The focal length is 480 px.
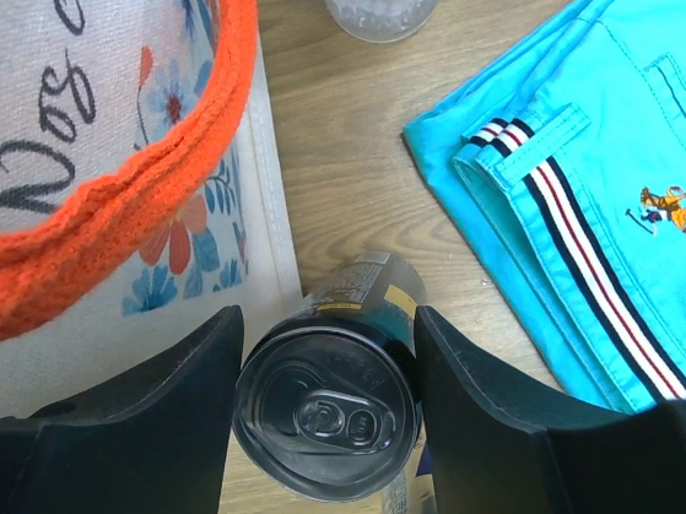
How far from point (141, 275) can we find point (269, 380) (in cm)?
5.7

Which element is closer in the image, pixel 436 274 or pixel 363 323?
pixel 363 323

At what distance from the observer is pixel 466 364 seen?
0.318ft

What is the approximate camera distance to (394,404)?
126 millimetres

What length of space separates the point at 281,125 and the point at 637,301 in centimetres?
21.4

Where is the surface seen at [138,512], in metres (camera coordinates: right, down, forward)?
(-0.032, 0.039, 0.074)

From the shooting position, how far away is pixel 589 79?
231mm

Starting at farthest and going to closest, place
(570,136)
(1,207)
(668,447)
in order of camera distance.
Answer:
(570,136) → (1,207) → (668,447)

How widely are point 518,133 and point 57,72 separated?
0.637 ft

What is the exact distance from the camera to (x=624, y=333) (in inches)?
9.54

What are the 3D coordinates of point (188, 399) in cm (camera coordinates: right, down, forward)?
(-3.1, 2.8, 9.6)

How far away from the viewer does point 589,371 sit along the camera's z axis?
10.01 inches

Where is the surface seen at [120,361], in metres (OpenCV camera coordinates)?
(-0.067, 0.031, 0.145)

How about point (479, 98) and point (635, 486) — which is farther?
point (479, 98)

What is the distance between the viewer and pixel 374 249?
28.2 centimetres

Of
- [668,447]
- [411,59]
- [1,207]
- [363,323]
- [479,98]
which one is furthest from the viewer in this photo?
[411,59]

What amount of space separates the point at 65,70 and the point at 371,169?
193 mm

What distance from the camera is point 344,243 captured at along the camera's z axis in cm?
28.3

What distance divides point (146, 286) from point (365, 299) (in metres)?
0.072

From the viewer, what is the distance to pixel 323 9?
274mm

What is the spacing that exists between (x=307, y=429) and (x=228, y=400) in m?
0.023

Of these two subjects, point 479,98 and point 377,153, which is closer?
point 479,98

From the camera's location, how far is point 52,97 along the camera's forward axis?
98 millimetres
